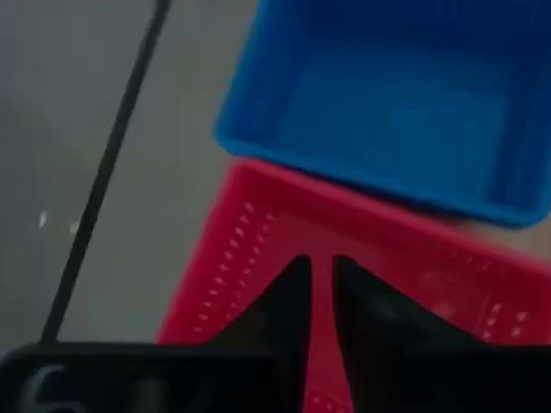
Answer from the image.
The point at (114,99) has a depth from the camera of 461 millimetres.
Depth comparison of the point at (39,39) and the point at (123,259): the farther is the point at (39,39).
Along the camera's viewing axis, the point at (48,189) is 465 millimetres out.
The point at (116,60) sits 472 millimetres from the camera.
